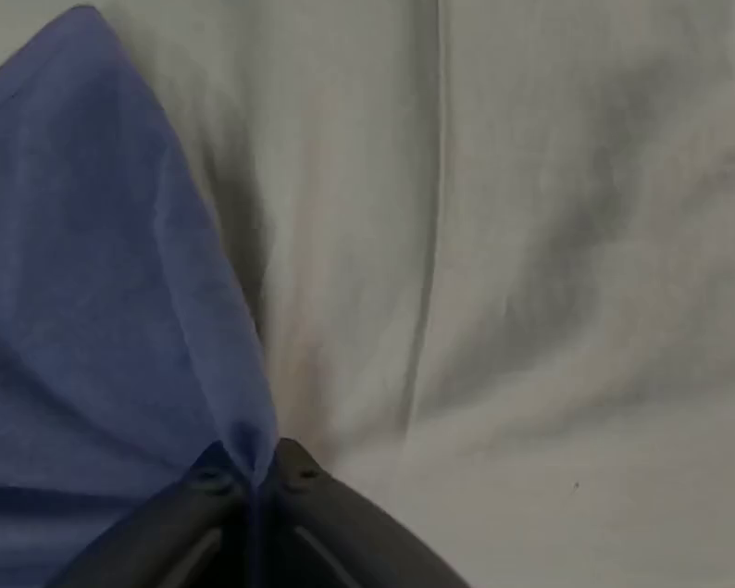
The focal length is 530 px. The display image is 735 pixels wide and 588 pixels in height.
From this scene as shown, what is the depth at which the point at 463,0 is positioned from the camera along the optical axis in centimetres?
15.5

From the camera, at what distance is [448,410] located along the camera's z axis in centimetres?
12.6

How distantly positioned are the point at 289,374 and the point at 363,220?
4.2cm

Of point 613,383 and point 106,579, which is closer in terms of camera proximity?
point 106,579

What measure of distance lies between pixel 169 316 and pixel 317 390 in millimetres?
42

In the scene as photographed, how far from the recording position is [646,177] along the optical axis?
0.496ft

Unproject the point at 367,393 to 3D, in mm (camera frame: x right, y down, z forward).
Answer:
(1, 23, 124)

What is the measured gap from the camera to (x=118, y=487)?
0.11 metres

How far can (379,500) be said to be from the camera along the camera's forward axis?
11.9cm

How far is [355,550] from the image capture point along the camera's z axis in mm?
75

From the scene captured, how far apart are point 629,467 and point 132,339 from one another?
0.14 m

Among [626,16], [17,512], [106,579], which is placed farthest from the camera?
[626,16]

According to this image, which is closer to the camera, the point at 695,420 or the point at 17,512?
the point at 17,512

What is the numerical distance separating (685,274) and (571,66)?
7.4cm

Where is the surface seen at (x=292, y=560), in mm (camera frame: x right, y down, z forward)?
(-11, 46, 83)

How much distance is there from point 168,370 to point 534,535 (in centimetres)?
10.2

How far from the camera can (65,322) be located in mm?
122

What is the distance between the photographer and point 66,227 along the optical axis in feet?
0.41

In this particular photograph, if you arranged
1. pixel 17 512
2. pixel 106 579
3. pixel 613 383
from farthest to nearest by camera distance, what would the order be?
pixel 613 383 → pixel 17 512 → pixel 106 579

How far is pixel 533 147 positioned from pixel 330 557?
120 mm

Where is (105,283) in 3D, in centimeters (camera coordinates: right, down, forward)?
(-6.8, -0.2, 12.6)

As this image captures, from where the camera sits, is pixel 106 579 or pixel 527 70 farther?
pixel 527 70

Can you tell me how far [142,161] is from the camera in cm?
12.8
